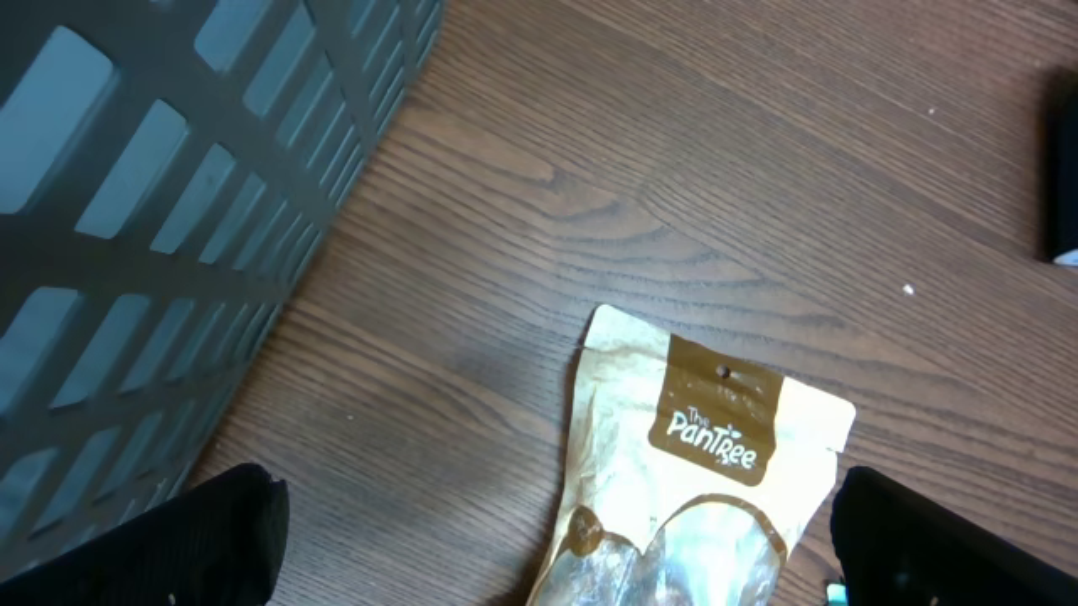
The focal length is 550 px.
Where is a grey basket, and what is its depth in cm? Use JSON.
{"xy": [196, 110], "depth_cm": 11.2}
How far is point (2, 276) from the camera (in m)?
0.088
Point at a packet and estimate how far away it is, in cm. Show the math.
Location: (709, 438)
Endpoints: (568, 454), (801, 528)
Span in the image = sqrt((801 - 568)^2 + (528 - 454)^2) = 244 px
Actual span ≈ 13.1 cm
Distance from the camera = focal length * actual span / span in the image = 550 * 13.1 / 244 = 29.5 cm
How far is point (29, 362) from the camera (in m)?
0.106
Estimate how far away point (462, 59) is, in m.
0.297
